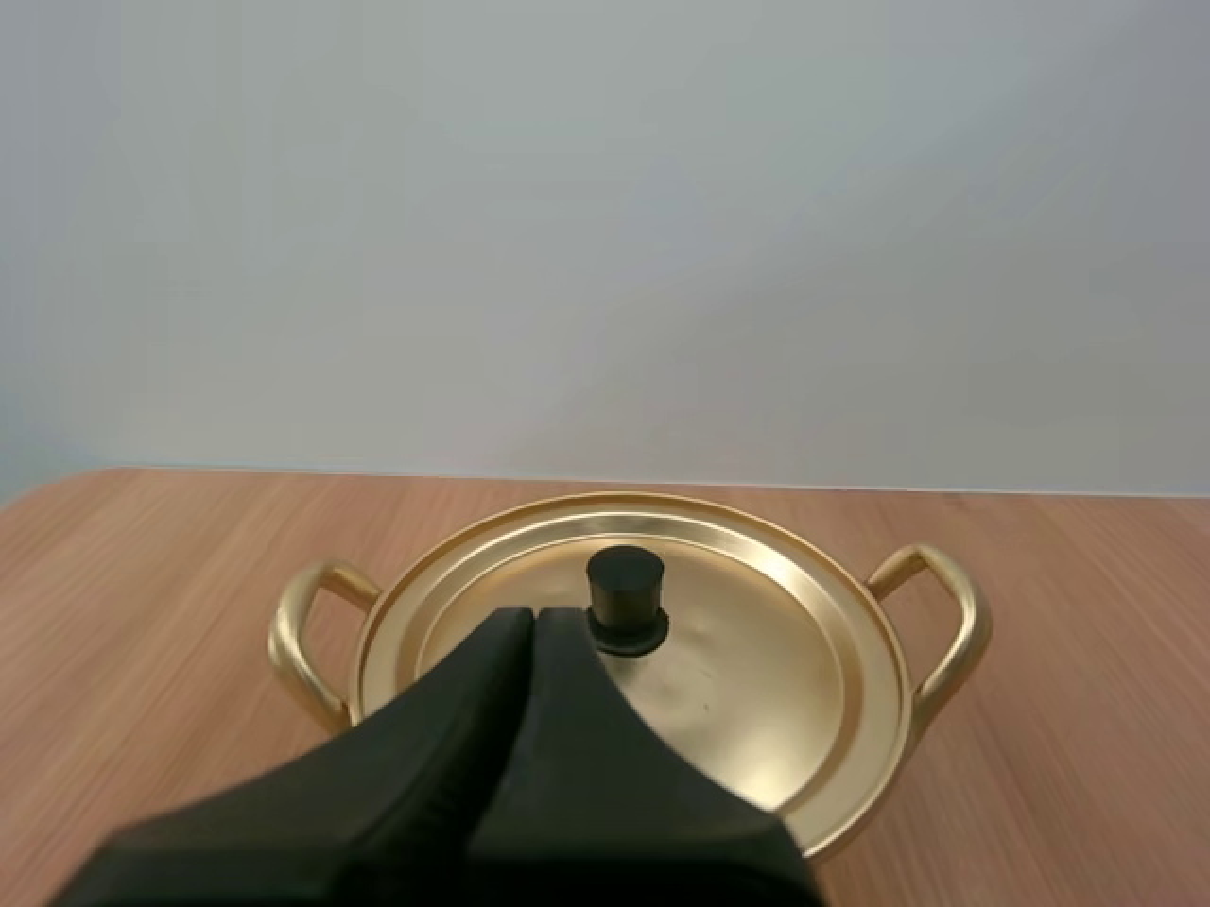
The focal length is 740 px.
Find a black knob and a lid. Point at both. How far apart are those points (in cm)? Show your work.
Black knob: at (628, 622), depth ≈ 21.5 cm
Lid: at (776, 679), depth ≈ 21.7 cm
Gap in the image plane ≈ 4.7 cm
Depth gap = 21.7 - 21.5 = 0.2 cm
Straight-line distance = sqrt(gap in the image plane^2 + depth gap^2) = sqrt(4.7^2 + 0.2^2) = 4.7 cm
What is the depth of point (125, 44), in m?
0.335
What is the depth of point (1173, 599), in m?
0.360
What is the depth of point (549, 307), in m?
0.397
